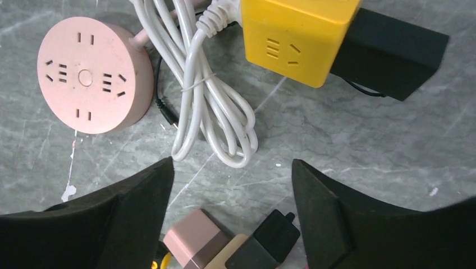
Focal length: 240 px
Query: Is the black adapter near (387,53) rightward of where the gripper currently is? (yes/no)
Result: Yes
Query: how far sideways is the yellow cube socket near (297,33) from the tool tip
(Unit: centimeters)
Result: 4 centimeters to the right
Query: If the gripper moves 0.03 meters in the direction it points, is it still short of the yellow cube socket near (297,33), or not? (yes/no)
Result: Yes
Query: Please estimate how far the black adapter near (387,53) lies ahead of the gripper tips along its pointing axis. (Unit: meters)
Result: 0.03 meters
